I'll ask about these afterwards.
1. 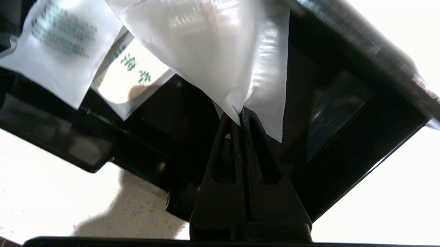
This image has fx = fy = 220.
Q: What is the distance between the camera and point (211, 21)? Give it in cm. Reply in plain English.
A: 12.0 cm or so.
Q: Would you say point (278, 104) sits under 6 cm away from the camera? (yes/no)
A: no
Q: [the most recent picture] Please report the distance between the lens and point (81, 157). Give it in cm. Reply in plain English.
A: Point (81, 157) sits about 11.8 cm away.
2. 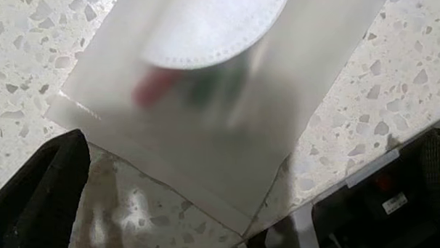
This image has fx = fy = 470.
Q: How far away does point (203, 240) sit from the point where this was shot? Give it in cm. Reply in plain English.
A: It's about 14.7 cm away.
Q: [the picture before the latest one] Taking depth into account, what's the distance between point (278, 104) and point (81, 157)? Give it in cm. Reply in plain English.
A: ~11.7 cm
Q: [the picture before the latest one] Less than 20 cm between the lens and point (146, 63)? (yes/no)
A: yes
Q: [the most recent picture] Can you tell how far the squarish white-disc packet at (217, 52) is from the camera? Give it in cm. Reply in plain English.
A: I'd say 14.5 cm.
